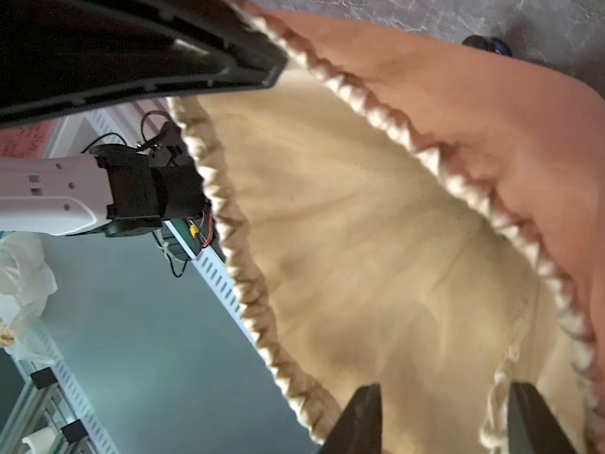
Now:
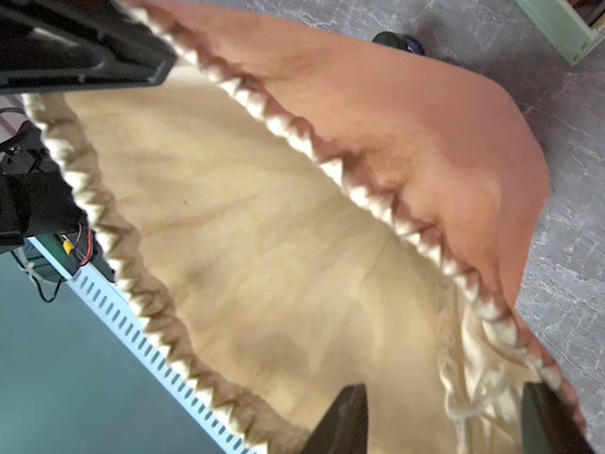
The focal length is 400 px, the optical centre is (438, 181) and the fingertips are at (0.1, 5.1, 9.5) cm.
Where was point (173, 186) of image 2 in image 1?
[285, 182]
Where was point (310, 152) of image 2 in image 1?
[407, 142]
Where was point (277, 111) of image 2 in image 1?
[376, 104]
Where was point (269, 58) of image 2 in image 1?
[367, 63]
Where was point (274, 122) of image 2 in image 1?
[373, 115]
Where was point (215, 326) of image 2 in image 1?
[298, 317]
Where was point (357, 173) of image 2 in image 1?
[453, 162]
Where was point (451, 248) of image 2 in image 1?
[547, 247]
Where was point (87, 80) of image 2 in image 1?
[214, 85]
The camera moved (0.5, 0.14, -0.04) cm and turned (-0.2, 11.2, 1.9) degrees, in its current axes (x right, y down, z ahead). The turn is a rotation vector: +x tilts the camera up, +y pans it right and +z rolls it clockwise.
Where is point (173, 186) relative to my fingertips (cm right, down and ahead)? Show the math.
In image 1: (285, 182)
Lens distortion: small
Corrected for the turn = (285, 182) rotated by (0.2, -11.2, -1.9) degrees = (187, 188)
Parallax in x = 187 - 173 = 14 px
Pixels from centre = 187 - 438 = -251 px
Depth = (focal length * move right - pixels from centre * move ahead) / parallax = (400 * 0.5 - (-251) * (-0.04)) / 14 = (200 - 10.04) / 14 = 189.96 / 14 = 13.6 cm
Right of the camera = (x - centre x) * depth / focal length = (173 - 438) * 13.6 / 400 = -9.0 cm
Down from the camera = (y - centre y) * depth / focal length = (186 - 181) * 13.6 / 400 = 0.2 cm
Offset = (right, down, depth) - fingertips = (-9.0, 0.2, 13.6) - (0.1, 5.1, 9.5) = (-9.1, -4.9, 4.1) cm
Between the fingers? no
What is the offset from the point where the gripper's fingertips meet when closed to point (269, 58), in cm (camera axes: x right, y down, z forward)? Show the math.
In image 1: (367, 63)
Lens distortion: small
Corrected for the turn = (367, 63) rotated by (0.2, -11.2, -1.9) degrees = (278, 59)
Parallax in x = 278 - 269 = 9 px, too small to triangulate
Estimated depth ~ 10.8 cm
Right of the camera ~ -4.6 cm
Down from the camera ~ -3.1 cm
Offset = (right, down, depth) - fingertips = (-4.6, -3.1, 10.8) - (0.1, 5.1, 9.5) = (-4.7, -8.2, 1.3) cm
Between the fingers? no
